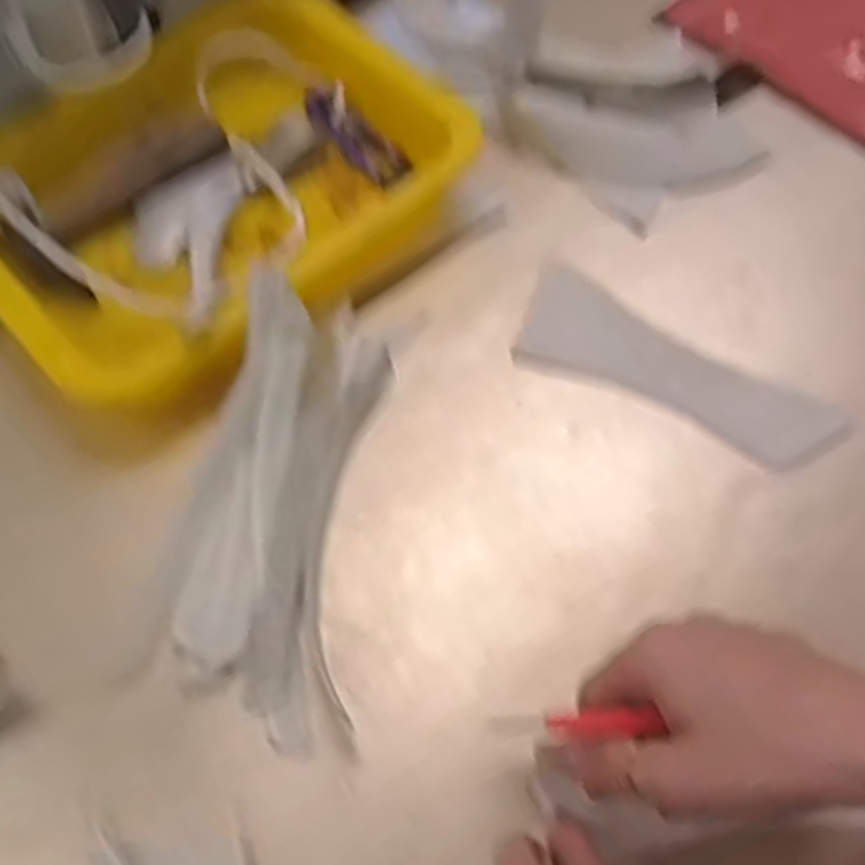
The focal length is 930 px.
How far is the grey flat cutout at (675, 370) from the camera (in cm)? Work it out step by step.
Opposite edges: (527, 304), (842, 439)
True span ≈ 16.6 cm
Span in pixels = √((842 − 527)² + (439 − 304)²) = 343 px
Depth = focal length × true span / span in pixels = 930 × 16.6 / 343 = 45.0 cm
